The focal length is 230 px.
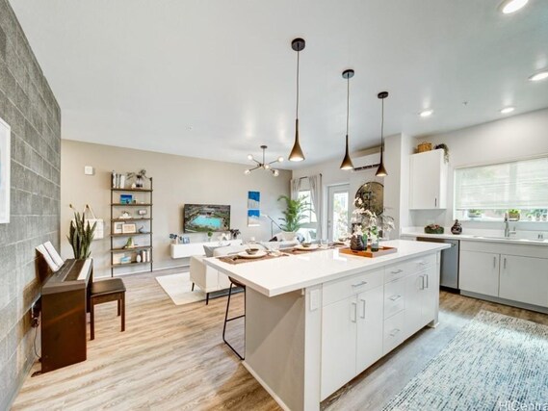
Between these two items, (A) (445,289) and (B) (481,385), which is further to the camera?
(A) (445,289)

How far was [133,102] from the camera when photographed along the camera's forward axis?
2888 mm

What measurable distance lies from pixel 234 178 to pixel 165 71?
419 centimetres

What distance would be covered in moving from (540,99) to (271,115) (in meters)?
3.42

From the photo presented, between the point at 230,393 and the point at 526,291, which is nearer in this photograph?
the point at 230,393

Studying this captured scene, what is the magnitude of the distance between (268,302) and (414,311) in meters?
1.61

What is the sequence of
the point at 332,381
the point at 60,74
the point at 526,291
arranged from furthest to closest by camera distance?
the point at 526,291
the point at 60,74
the point at 332,381

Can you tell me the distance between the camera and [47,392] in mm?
1665

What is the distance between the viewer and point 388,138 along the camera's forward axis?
4326 mm

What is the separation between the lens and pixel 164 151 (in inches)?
206

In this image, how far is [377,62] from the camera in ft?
7.06

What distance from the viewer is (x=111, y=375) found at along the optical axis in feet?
6.04

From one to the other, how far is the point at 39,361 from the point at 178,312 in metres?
1.31

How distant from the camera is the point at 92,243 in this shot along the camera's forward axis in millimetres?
4510

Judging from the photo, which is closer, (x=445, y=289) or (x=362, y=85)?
(x=362, y=85)

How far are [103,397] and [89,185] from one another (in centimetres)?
425

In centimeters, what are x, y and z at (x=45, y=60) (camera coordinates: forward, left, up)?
(206, 211, 134)

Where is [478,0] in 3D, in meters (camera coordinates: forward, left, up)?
(1.54, -1.35, 1.36)

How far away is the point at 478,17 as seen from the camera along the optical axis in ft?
5.50

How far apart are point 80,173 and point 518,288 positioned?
24.5 ft

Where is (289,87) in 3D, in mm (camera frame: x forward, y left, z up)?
(2567, -165, 1332)

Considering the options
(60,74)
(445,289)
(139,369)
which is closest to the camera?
(139,369)

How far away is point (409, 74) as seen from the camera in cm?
236
